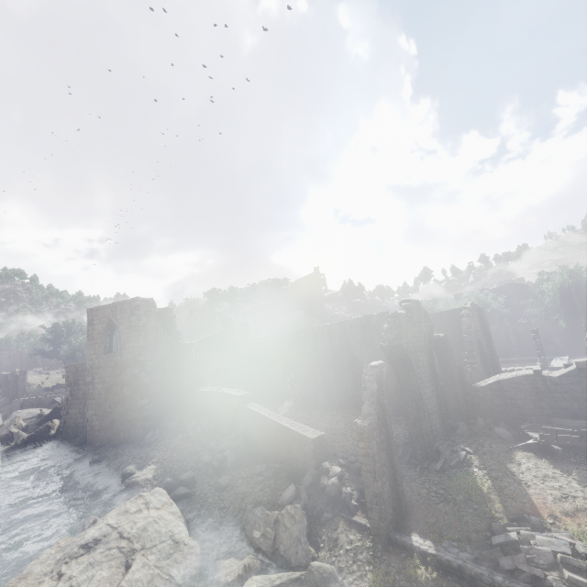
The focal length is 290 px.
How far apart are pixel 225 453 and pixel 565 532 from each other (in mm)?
14770

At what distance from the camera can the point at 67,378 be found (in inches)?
1099

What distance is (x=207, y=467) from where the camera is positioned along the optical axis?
659 inches

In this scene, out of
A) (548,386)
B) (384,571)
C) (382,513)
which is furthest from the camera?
(548,386)

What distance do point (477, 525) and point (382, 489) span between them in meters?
3.13

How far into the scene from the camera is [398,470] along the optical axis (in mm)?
10922

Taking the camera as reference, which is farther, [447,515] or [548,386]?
[548,386]

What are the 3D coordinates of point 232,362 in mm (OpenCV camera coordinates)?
(-6413, 7281, 30859)

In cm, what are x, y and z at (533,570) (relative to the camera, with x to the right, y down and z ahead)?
(627, 722, 767)

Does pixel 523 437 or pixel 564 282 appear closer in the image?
pixel 523 437

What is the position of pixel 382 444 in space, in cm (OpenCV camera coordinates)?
(334, 563, 1096)

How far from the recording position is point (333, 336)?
83.1 ft

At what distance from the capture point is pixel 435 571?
8.69 meters

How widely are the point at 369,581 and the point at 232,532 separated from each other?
19.2 feet

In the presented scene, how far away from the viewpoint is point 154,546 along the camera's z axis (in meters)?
10.7

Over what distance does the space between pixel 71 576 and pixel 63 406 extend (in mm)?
24390

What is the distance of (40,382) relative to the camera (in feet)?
188

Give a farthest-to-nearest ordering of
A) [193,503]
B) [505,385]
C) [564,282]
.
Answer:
1. [564,282]
2. [505,385]
3. [193,503]

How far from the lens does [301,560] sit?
32.1 feet

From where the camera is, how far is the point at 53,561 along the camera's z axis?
352 inches

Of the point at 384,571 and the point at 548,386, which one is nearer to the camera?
the point at 384,571

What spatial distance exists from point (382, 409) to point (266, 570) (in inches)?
266

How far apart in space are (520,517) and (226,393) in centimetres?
1562
